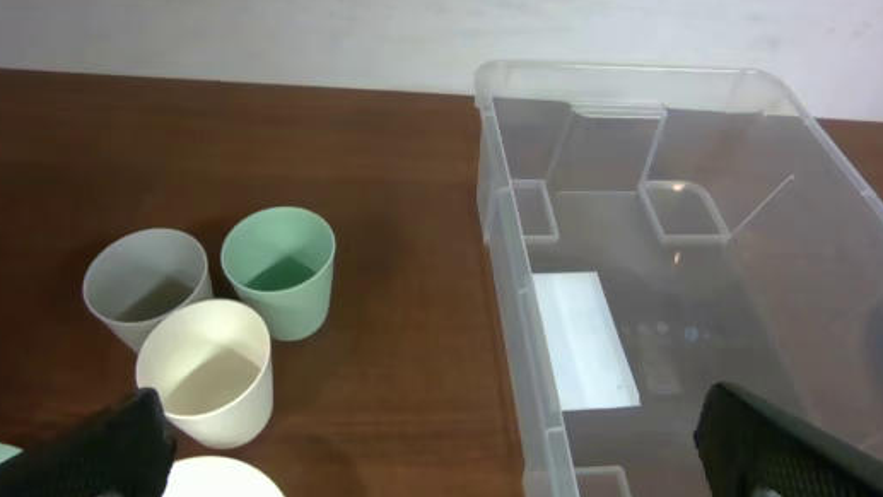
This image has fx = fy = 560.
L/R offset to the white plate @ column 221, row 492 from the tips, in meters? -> Left: 0.129 meters
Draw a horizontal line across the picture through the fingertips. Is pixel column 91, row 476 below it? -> Yes
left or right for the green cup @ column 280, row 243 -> Left
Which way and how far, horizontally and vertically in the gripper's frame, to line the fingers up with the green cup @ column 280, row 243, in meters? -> Left: 0.121 meters and down: 0.131 meters
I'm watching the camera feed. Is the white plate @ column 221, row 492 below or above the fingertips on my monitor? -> Below
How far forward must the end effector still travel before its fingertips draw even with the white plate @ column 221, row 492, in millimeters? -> Approximately 150 millimeters
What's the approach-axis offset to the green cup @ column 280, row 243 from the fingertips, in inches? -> Approximately 11.9 inches
